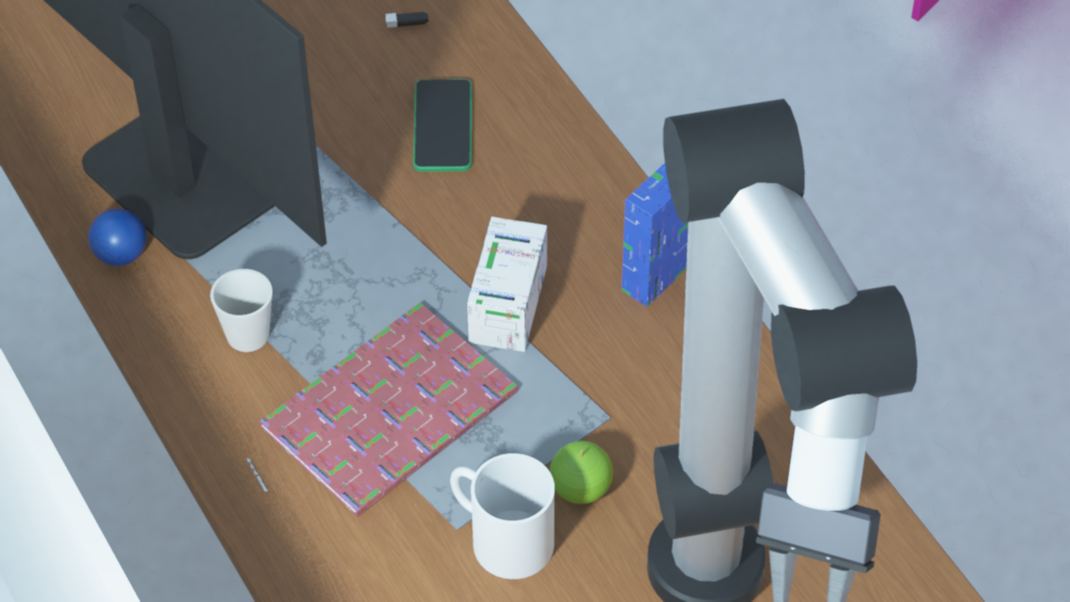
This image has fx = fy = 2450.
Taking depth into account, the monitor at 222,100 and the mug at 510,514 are two feet apart.
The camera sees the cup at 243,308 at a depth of nine feet.
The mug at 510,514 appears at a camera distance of nine feet.
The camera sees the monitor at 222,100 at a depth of nine feet.
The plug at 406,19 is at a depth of ten feet.
